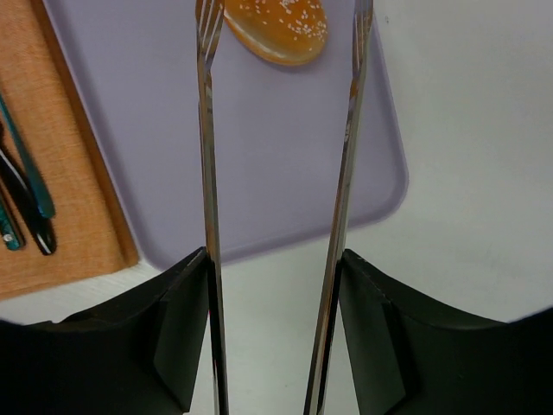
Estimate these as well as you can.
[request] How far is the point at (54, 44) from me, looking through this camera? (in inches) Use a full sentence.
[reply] The point at (54, 44) appears at a camera distance of 9.2in.
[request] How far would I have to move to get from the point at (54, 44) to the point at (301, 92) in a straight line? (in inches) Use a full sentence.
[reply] The straight-line distance between the point at (54, 44) and the point at (301, 92) is 7.0in.
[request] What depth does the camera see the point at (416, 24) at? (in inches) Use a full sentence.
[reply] The estimated depth of the point at (416, 24) from the camera is 9.7in.
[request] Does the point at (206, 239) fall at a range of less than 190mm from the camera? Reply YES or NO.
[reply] NO
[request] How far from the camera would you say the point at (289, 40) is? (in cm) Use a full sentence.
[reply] Looking through the camera, the point at (289, 40) is about 21.6cm away.
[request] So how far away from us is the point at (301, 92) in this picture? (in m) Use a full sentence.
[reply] The point at (301, 92) sits 0.254m from the camera.
